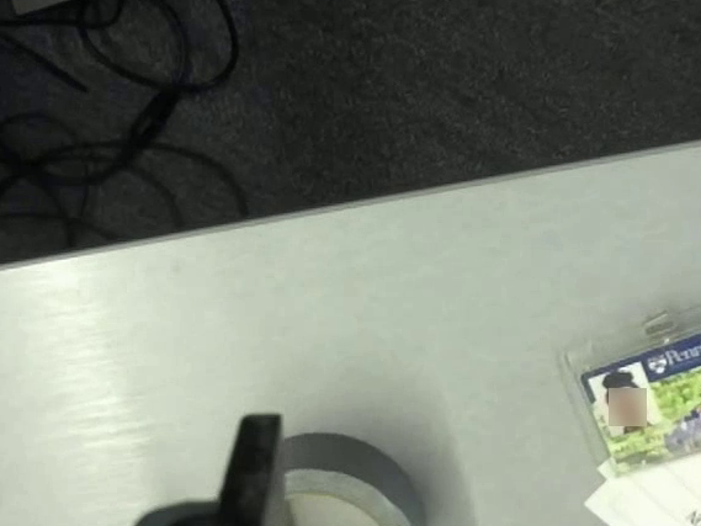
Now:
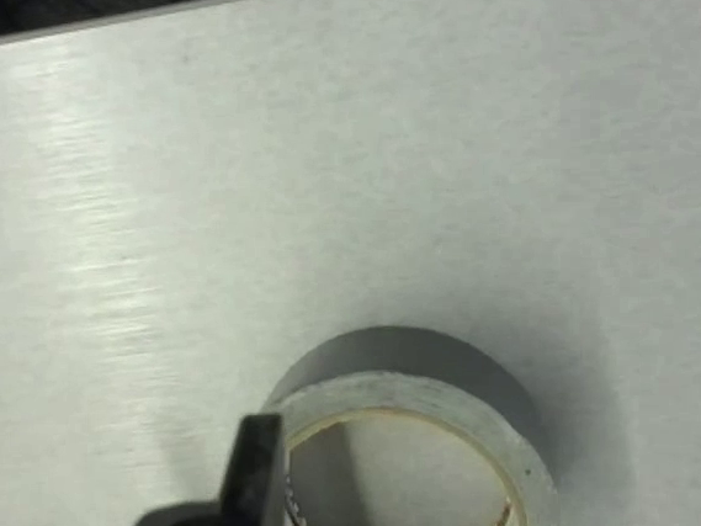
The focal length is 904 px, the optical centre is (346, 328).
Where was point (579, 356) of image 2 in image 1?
[437, 448]
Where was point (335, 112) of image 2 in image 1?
[273, 300]
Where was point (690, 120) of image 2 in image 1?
[493, 301]
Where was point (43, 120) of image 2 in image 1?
[82, 307]
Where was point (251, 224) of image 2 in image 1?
[221, 370]
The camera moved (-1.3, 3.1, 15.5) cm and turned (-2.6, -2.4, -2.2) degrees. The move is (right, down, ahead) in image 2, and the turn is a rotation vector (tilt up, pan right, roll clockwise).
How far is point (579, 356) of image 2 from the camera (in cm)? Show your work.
Match in image 1: (437, 448)
Lens distortion: small
Without the rotation = (437, 448) rotated by (2.6, 2.4, 2.2) degrees = (471, 411)
Shift in x = 471 - 579 = -108 px
Pixels from centre = 471 - 346 = 125 px
Depth = (focal length · move right - pixels from centre · move ahead) / shift = (904 · (-1.3) - 125 · 15.5) / (-108) = (-1175.2 - 1937.5) / (-108) = -3112.7 / (-108) = 28.8 cm
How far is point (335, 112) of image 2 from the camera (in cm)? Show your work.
Match in image 1: (273, 300)
Lens distortion: small
Without the rotation = (273, 300) rotated by (2.6, 2.4, 2.2) degrees = (313, 257)
Shift in y = 257 - 112 = 145 px
Pixels from centre = 257 - 328 = -71 px
Depth = (focal length · move down - pixels from centre · move ahead) / shift = (904 · 3.1 - (-71) · 15.5) / 145 = (2802.4 - (-1100.5)) / 145 = 3902.9 / 145 = 26.9 cm
